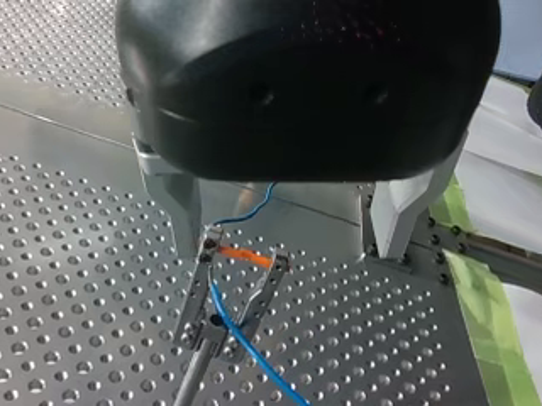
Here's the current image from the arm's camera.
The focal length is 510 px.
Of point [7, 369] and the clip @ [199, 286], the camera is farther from point [7, 369].
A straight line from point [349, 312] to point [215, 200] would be 158 mm long.
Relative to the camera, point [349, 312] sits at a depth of 418 mm.
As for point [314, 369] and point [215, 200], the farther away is point [215, 200].
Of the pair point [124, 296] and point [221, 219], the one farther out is point [221, 219].
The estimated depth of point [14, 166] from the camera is 424 mm.
